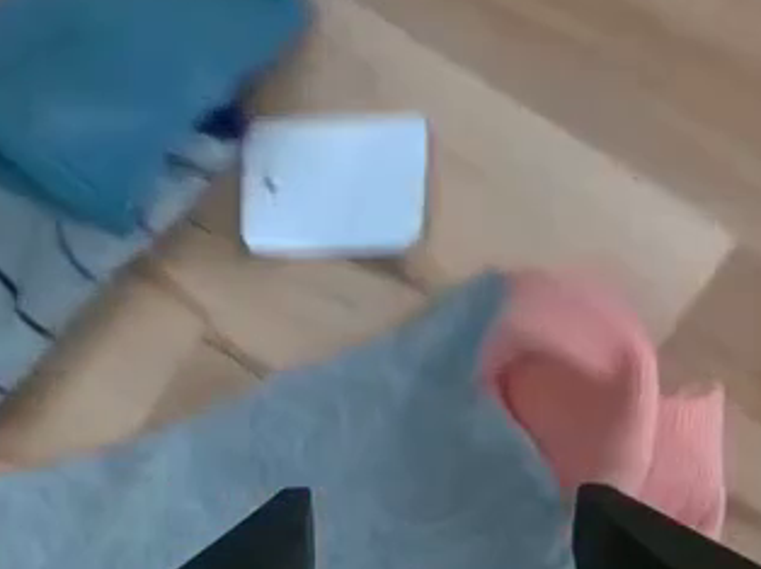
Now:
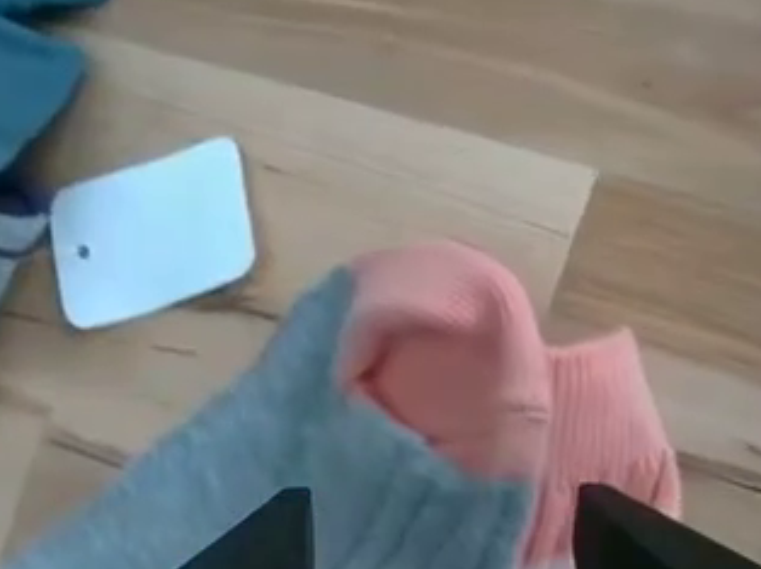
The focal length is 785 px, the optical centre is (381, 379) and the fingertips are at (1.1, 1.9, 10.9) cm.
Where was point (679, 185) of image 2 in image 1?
out of view
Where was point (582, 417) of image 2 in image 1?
[670, 457]
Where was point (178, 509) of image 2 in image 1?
[307, 429]
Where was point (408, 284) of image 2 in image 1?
[553, 315]
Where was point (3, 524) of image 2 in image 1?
[153, 395]
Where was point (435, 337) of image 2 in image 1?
[567, 368]
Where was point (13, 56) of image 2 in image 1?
out of view
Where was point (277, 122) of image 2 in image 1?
[467, 111]
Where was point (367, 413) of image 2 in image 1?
[492, 408]
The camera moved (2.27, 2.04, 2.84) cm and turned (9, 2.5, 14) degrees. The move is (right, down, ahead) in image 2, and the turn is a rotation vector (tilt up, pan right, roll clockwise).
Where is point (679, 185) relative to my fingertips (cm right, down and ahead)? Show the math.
In image 1: out of view, so can't triangulate
Depth: about 15.4 cm
Right of the camera = (x - centre x) * depth / focal length = (679 - 381) * 15.4 / 785 = 5.8 cm
Down from the camera = (y - centre y) * depth / focal length = (185 - 379) * 15.4 / 785 = -3.8 cm
From the fingertips = (right, down, depth) - fingertips = (5.8, -3.8, 15.4) - (1.1, 1.9, 10.9) = (4.7, -5.7, 4.5) cm
If I closed now, would that point be between the fingertips? no
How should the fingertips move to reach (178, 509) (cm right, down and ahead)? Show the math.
In image 1: (307, 429)
Lens distortion: small
With the camera's turn undone = (307, 429) rotated by (-9, -2.5, -14) degrees = (300, 576)
Shift in x = 300 - 178 = 122 px
Pixels from centre = 300 - 381 = -81 px
Depth = (focal length * move right - pixels from centre * move ahead) / shift = (785 * 2.27 - (-81) * 2.84) / 122 = (1781.95 - (-230.04)) / 122 = 2011.99 / 122 = 16.5 cm
Right of the camera = (x - centre x) * depth / focal length = (178 - 381) * 16.5 / 785 = -4.3 cm
Down from the camera = (y - centre y) * depth / focal length = (509 - 379) * 16.5 / 785 = 2.7 cm
From the fingertips = (right, down, depth) - fingertips = (-4.3, 2.7, 16.5) - (1.1, 1.9, 10.9) = (-5.4, 0.8, 5.6) cm
If I closed now, would that point be between the fingertips? no
